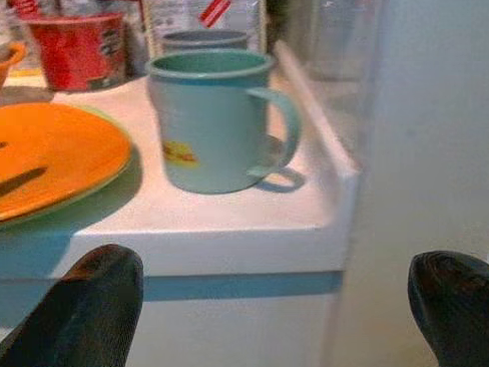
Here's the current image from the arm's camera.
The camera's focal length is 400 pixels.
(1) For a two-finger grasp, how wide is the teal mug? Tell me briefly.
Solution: It's about 8.8 centimetres across.
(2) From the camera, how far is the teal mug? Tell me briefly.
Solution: That's 24.9 centimetres.
